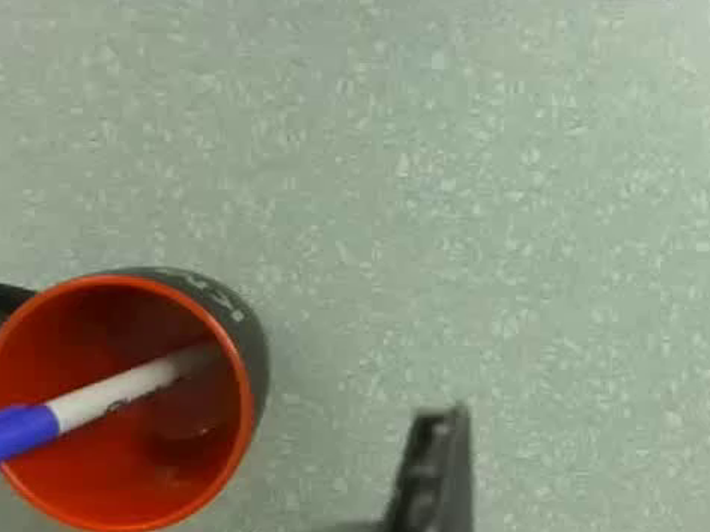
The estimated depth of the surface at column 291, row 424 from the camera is 47.1 cm.
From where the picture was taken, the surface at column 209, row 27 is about 45.7 cm away.
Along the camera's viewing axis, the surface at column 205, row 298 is 39.3 cm out.
